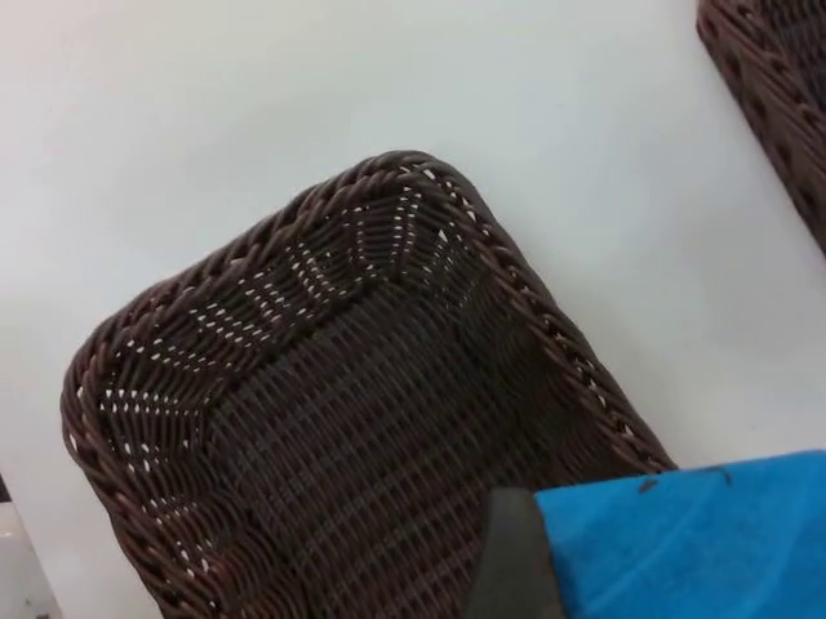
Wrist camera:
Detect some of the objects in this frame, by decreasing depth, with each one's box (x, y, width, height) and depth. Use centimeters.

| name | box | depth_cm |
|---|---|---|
| dark brown wicker basket | [61, 152, 611, 466] | 36.0 |
| dark brown wicker basket | [698, 0, 128, 253] | 32.8 |

